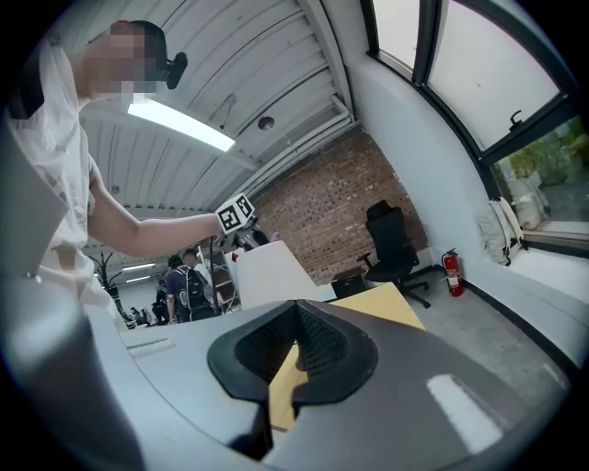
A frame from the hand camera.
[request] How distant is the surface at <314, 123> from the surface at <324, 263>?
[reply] 2.39 m
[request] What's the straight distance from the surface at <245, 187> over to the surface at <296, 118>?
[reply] 1.46 m
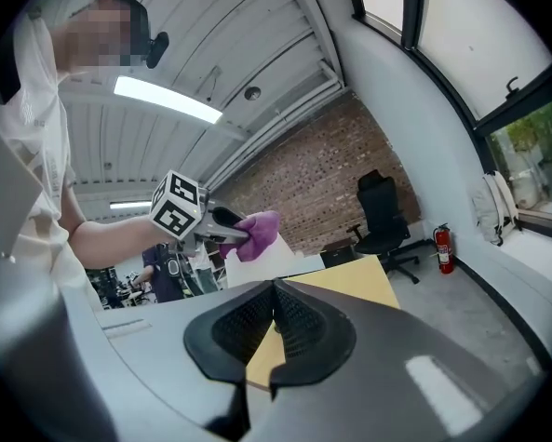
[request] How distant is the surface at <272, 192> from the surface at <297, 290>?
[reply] 2.54 m
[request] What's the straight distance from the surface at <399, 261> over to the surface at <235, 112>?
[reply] 3.02 m
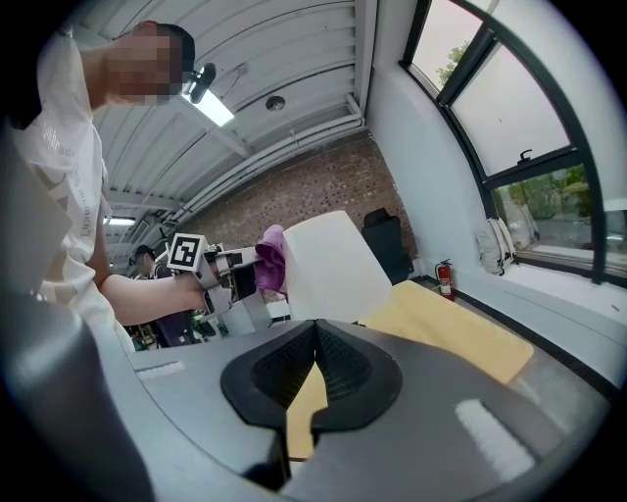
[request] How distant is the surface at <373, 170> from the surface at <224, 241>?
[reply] 2.83 m
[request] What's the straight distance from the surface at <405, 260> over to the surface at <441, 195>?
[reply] 0.81 m
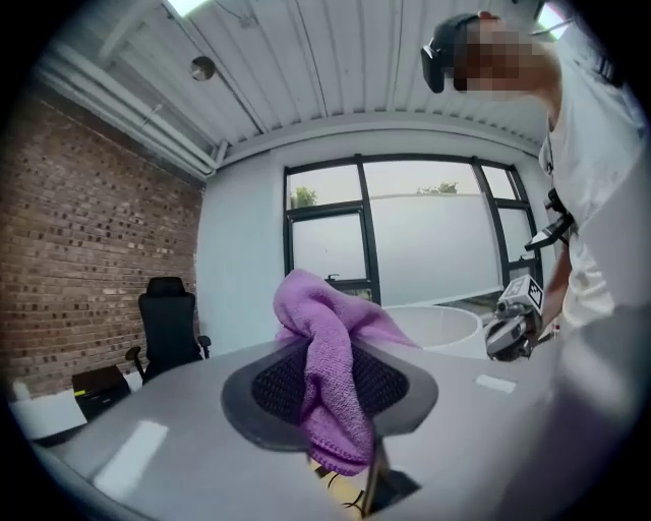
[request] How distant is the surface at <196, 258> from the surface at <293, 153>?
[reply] 1.75 m
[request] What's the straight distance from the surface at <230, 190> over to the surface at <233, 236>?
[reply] 0.63 m
